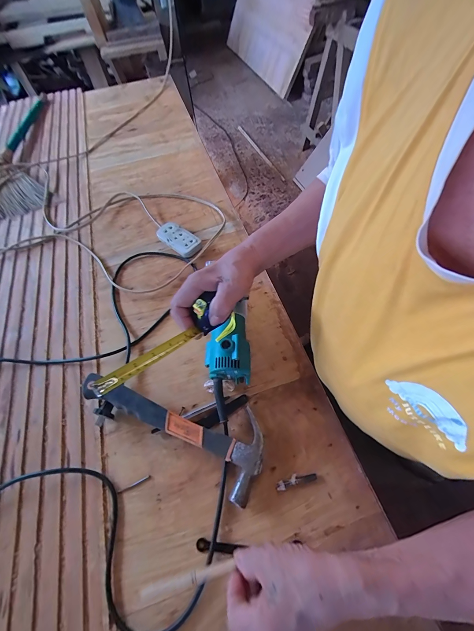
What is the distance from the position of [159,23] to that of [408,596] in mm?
2170

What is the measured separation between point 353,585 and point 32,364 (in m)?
0.600

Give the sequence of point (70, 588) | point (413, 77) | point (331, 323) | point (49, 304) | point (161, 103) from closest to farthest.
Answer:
point (413, 77) < point (331, 323) < point (70, 588) < point (49, 304) < point (161, 103)

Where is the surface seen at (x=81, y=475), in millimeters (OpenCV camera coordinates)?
(-248, 255, 423)

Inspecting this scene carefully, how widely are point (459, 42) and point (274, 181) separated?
208.8 cm

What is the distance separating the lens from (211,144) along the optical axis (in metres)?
2.370

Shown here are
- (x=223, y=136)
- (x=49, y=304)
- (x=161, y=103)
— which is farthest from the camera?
(x=223, y=136)

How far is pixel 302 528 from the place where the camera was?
37.4 cm

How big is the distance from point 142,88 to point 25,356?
1.252 metres

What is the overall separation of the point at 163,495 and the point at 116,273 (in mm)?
470

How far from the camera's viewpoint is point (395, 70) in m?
0.183

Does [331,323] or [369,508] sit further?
[369,508]

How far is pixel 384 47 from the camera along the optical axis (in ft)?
0.611

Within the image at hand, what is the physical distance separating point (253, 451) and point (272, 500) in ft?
0.239

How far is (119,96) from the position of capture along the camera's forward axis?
45.23 inches

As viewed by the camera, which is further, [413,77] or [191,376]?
[191,376]

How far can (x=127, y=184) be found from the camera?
813 millimetres

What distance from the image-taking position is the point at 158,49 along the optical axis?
1.355m

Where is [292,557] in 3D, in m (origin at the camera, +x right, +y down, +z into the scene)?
(0.058, 0.253, 0.277)

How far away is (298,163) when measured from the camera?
2223mm

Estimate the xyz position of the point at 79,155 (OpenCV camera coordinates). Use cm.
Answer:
(-53.6, -54.2, 89.9)

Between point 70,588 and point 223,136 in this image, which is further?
point 223,136

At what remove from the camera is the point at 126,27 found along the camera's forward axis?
1408 mm
